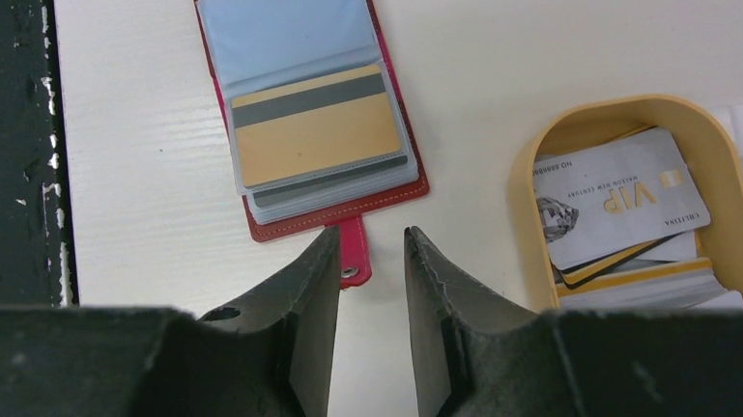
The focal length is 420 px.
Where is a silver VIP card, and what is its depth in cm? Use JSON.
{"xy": [617, 194], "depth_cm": 21.5}
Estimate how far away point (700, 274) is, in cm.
21.1
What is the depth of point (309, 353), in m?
0.077
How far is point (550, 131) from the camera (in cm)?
21.0
